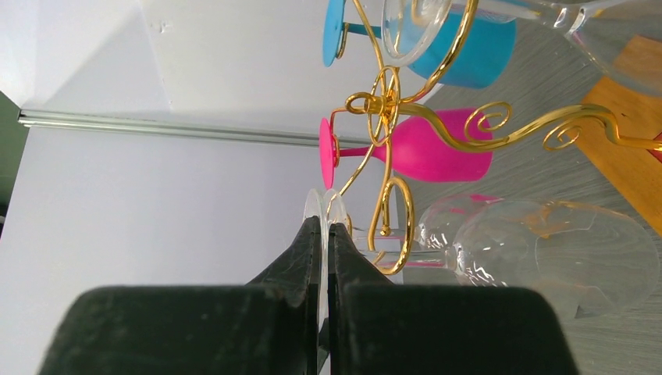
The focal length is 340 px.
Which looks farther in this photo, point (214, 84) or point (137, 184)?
point (137, 184)

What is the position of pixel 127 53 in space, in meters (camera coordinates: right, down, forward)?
(-0.394, -0.259, 0.641)

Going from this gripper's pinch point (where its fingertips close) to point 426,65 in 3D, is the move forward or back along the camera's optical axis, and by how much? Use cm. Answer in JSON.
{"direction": "forward", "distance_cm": 17.2}

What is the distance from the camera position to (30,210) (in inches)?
30.06

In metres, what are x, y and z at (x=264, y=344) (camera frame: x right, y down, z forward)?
(-0.007, 0.015, 0.032)

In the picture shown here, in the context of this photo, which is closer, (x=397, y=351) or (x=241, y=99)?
(x=397, y=351)

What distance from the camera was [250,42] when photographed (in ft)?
2.033

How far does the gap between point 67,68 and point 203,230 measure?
0.443 meters

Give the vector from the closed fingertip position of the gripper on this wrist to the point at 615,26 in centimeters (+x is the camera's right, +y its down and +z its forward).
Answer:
(14.1, -9.6, 1.4)

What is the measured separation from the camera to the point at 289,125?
926mm

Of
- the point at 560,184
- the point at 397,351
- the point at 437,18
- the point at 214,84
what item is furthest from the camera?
the point at 214,84

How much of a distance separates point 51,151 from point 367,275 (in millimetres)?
1012

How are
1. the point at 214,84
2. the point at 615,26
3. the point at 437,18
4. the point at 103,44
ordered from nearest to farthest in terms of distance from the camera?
the point at 437,18 → the point at 615,26 → the point at 103,44 → the point at 214,84

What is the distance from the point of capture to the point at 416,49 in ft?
0.452

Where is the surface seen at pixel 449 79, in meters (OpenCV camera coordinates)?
(0.117, -0.110, 0.339)

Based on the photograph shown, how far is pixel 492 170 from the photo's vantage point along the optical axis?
1.888 ft

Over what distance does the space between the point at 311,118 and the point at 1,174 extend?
0.964 metres

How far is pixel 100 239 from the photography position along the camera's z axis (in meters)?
0.784

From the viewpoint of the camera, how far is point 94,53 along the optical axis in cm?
63.9

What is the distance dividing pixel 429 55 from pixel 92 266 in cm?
84.0

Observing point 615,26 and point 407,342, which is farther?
point 615,26

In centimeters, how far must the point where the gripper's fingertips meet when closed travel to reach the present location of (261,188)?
79.8

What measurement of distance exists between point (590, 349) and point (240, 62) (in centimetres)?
72.1

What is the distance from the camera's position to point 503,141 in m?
0.287

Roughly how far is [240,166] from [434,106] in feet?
1.723

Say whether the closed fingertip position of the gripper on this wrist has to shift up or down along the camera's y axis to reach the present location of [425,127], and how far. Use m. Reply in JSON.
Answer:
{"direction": "up", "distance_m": 0.079}

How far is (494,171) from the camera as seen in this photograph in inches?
22.54
